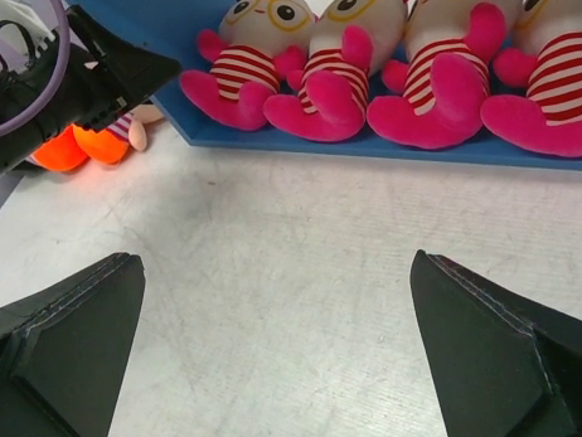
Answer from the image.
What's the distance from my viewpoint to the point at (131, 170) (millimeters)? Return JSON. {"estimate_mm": 662}
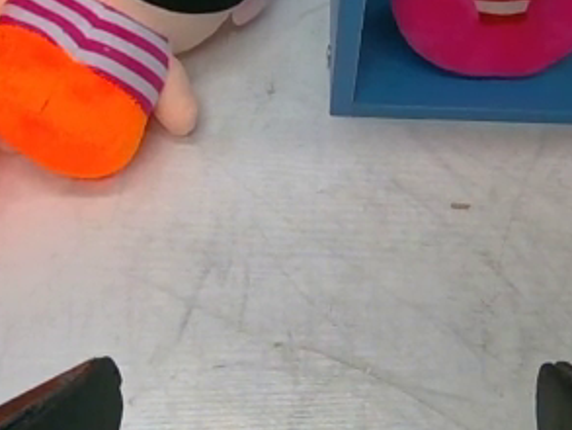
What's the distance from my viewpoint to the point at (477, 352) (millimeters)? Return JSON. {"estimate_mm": 375}
